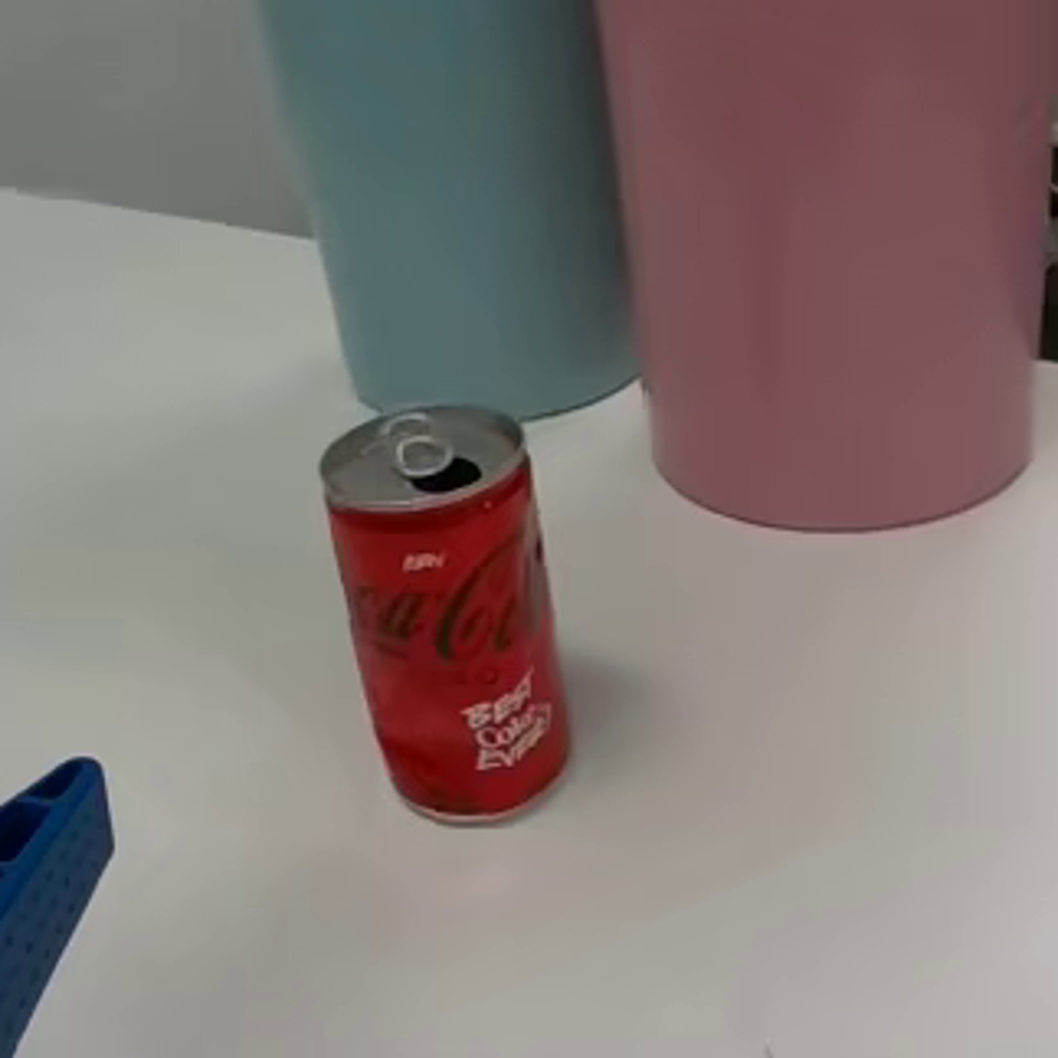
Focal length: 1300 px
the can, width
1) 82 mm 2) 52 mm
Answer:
2
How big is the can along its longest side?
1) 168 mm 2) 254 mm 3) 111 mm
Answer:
3
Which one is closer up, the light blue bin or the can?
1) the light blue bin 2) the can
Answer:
2
